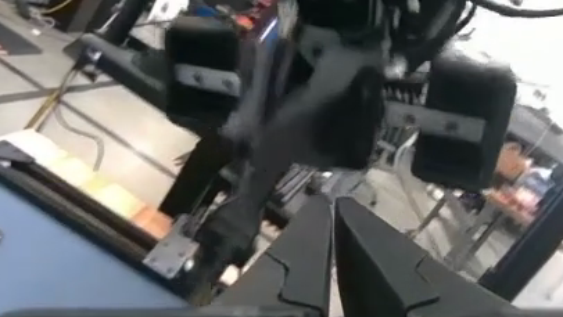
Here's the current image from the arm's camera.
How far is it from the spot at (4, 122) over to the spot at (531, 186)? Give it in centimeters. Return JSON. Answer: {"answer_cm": 352.9}
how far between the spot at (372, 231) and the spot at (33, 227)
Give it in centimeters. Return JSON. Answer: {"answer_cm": 66.3}
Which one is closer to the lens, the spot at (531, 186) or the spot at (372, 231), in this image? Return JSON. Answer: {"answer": "spot at (372, 231)"}
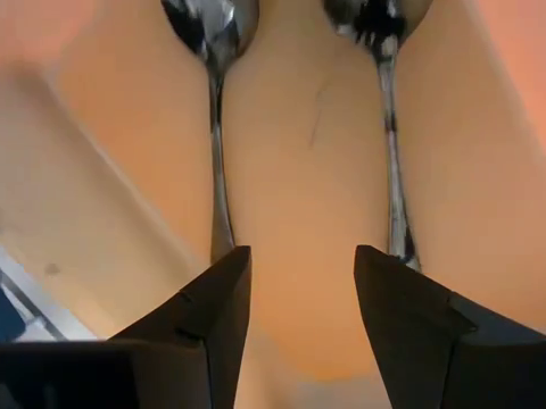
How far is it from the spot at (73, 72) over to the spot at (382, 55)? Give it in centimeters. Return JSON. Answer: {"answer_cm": 13.5}
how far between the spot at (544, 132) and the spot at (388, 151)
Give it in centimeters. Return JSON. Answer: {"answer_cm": 5.3}
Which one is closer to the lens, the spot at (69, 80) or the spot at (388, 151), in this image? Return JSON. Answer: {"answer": "spot at (388, 151)"}
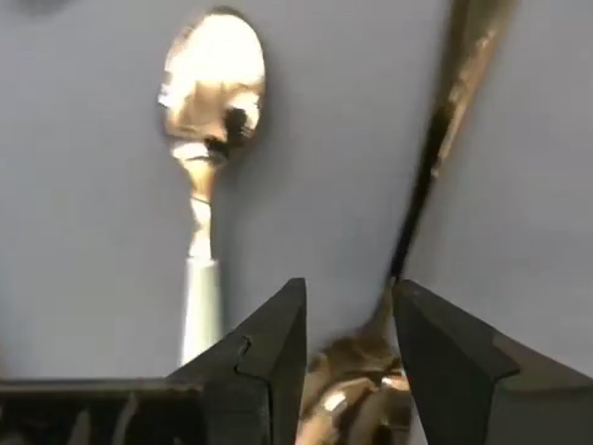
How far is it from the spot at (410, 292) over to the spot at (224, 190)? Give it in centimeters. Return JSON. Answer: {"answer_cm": 6.2}
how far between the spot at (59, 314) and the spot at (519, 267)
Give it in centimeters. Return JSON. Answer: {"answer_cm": 15.4}
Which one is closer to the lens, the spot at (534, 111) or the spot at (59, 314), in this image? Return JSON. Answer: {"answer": "spot at (534, 111)"}
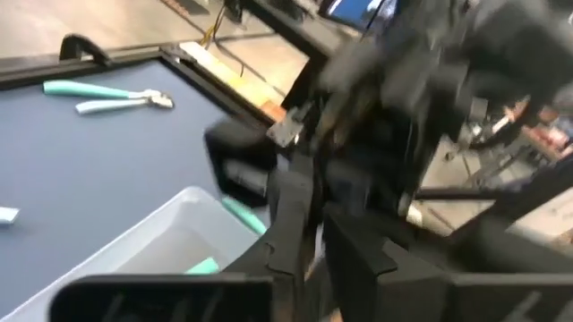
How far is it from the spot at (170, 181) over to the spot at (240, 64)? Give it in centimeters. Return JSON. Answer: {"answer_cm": 266.0}
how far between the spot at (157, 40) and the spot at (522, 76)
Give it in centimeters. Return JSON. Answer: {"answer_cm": 279.4}
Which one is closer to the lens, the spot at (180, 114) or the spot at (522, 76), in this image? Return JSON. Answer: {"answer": "spot at (522, 76)"}
